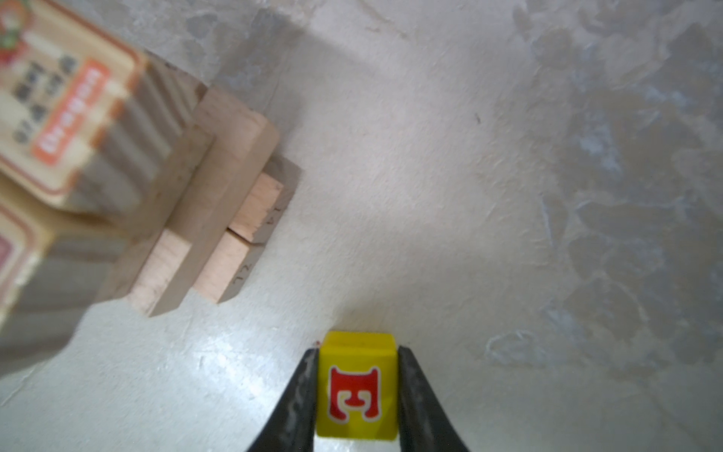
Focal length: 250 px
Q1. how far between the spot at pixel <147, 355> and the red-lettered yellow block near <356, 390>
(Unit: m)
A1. approx 0.097 m

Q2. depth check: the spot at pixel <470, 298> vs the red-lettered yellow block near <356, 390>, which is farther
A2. the spot at pixel <470, 298>

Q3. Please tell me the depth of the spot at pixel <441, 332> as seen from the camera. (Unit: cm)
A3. Its depth is about 10.7 cm.

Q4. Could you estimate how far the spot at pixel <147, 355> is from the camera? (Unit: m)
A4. The camera is 0.113 m from the spot at pixel <147, 355>.

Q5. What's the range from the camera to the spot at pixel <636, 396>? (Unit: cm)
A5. Maybe 10.2 cm.

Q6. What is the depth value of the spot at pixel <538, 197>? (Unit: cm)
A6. Around 10.9 cm.

